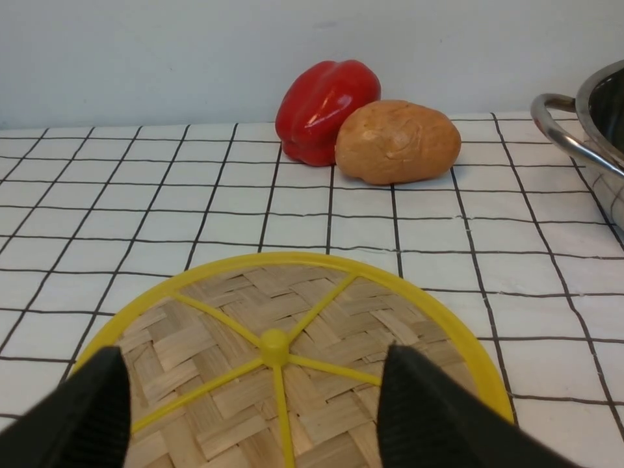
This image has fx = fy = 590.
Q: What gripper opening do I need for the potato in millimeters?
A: 62
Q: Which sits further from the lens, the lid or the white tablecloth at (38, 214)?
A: white tablecloth
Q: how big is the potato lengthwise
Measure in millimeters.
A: 93
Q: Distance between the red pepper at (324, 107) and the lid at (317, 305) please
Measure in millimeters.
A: 198
